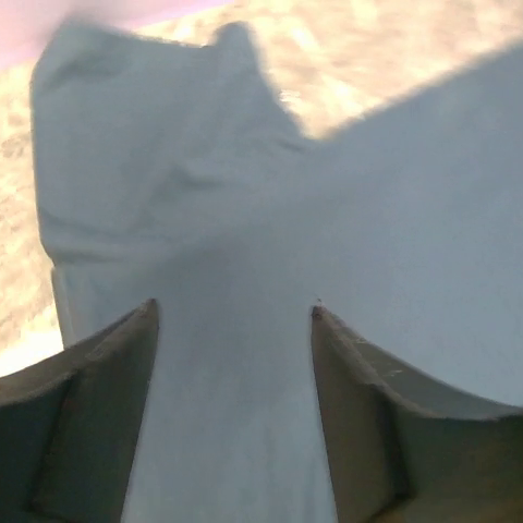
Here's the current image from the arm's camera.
The axial distance from the jaws to the blue-grey cloth @ (439, 222) is 196 mm.
Laterally, the blue-grey cloth @ (439, 222) lies away from the gripper tips by 176 mm right.
